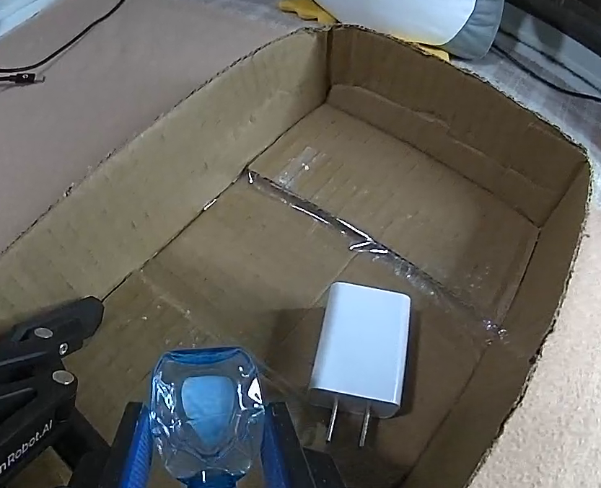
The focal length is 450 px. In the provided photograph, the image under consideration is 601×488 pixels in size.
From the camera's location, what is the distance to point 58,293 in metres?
0.169

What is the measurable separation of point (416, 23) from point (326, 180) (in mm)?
175

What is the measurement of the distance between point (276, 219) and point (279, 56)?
0.089 metres

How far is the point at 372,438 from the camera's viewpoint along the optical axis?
0.544ft

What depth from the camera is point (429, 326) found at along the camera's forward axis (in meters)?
0.196

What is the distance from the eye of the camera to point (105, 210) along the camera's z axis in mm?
175

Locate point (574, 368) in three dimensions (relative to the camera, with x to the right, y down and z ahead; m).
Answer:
(0.146, 0.057, 0.193)

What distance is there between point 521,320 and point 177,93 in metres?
0.252

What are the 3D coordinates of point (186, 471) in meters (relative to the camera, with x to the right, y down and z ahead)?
(-0.027, 0.058, 0.100)

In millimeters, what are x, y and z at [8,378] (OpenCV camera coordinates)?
(-90, 41, 112)

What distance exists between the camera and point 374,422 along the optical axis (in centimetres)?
17.0

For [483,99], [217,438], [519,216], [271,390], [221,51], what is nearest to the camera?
[217,438]

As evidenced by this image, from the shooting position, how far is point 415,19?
1.005 ft

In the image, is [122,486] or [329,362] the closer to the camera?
[122,486]

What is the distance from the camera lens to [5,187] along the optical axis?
0.241 meters

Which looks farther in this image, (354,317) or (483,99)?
(483,99)

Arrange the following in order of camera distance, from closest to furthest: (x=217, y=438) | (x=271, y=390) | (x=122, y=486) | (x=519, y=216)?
(x=122, y=486) → (x=217, y=438) → (x=271, y=390) → (x=519, y=216)

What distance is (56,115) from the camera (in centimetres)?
28.0

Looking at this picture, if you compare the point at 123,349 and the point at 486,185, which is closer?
the point at 123,349

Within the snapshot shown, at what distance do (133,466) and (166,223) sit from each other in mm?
145

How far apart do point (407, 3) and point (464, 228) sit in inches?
7.31

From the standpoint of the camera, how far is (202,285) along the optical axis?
20.2 centimetres

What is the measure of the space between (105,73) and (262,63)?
0.163 metres
